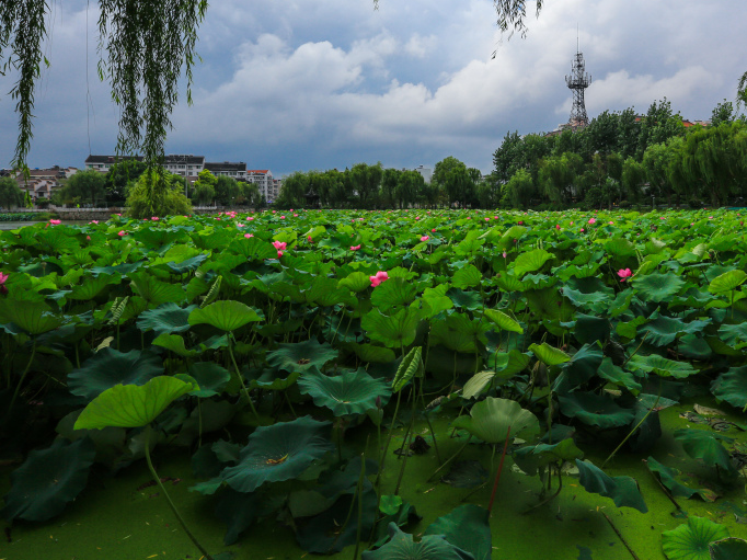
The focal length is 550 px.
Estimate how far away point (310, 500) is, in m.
1.810
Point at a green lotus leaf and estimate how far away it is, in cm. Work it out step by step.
Location: (274, 456)
Edges: (195, 490), (330, 425)
Size in the image = sqrt((330 - 195)^2 + (490 - 425)^2) = 150 px
True size ≈ 48.8 cm
Depth = focal length * true size / size in the image = 550 * 48.8 / 150 = 178.9 cm
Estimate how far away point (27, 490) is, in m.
1.888
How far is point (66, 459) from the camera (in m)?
1.958
